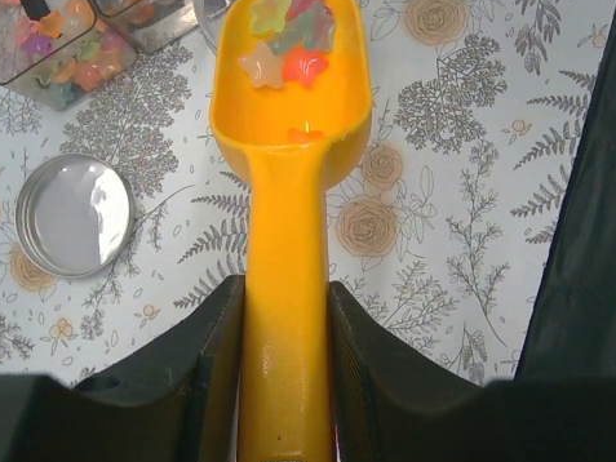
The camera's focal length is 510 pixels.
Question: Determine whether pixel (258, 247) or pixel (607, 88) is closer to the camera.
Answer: Pixel (258, 247).

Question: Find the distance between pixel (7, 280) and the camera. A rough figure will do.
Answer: ~14 inches.

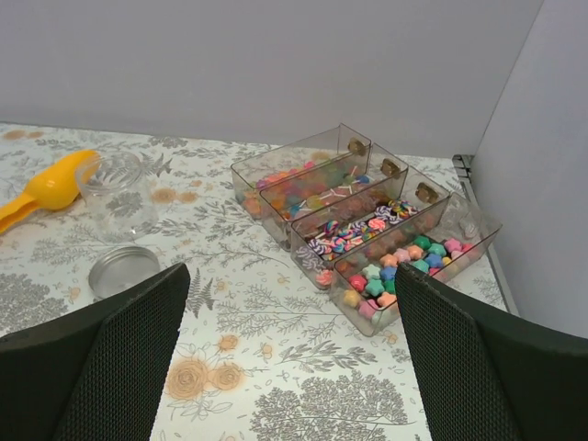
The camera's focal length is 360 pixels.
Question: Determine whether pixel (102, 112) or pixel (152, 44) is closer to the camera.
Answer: Pixel (152, 44).

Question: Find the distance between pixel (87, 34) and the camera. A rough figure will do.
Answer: ~25 inches.

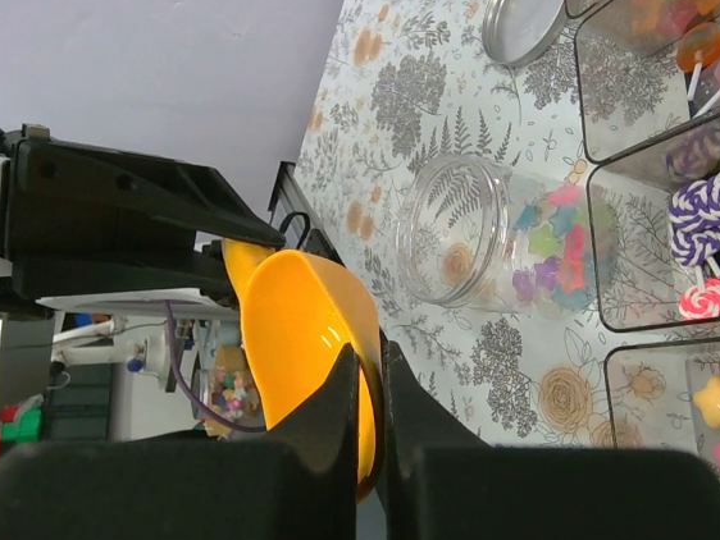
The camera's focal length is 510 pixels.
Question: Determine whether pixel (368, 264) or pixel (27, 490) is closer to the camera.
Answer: Pixel (27, 490).

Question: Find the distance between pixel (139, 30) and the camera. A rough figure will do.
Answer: ~28 inches.

